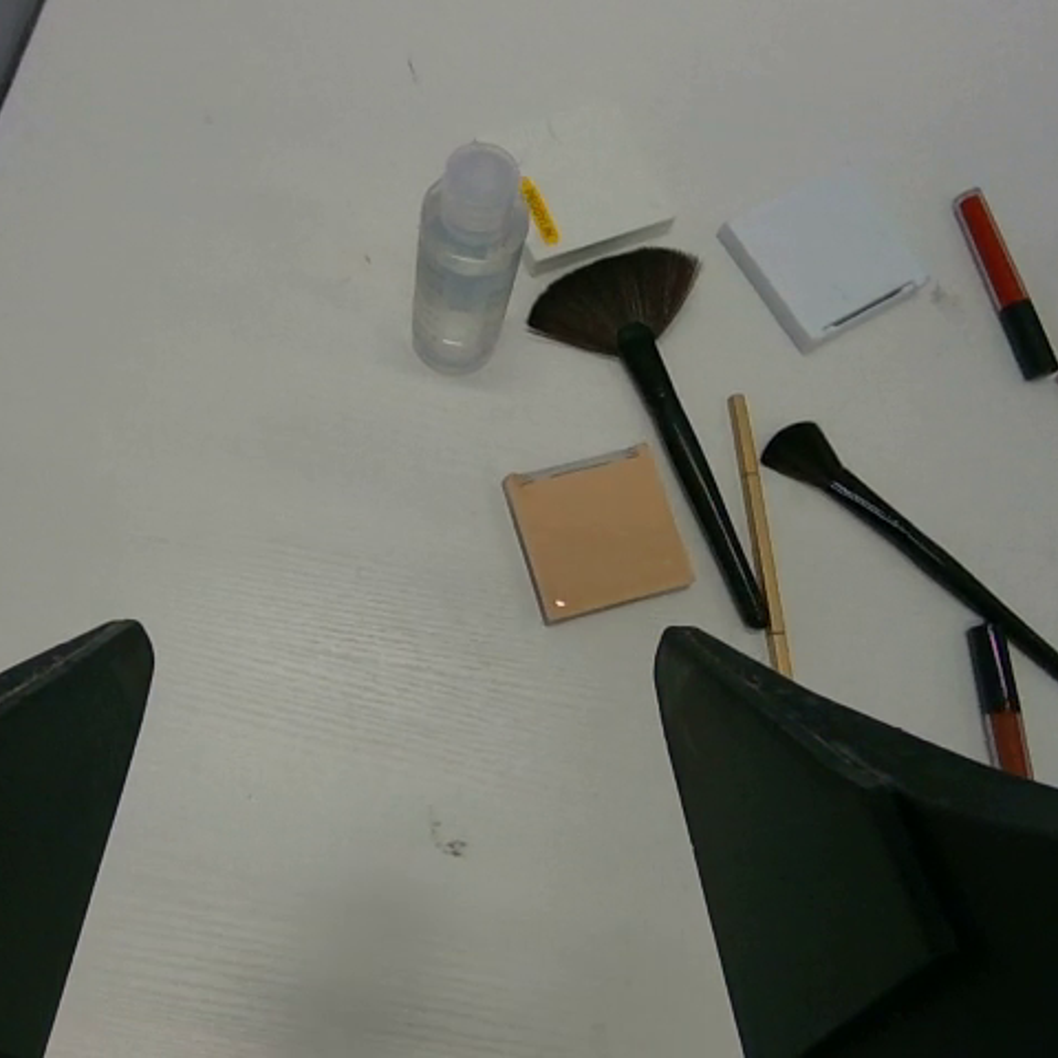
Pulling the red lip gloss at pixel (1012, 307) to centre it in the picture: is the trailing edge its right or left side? right
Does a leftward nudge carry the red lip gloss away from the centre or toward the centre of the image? toward the centre
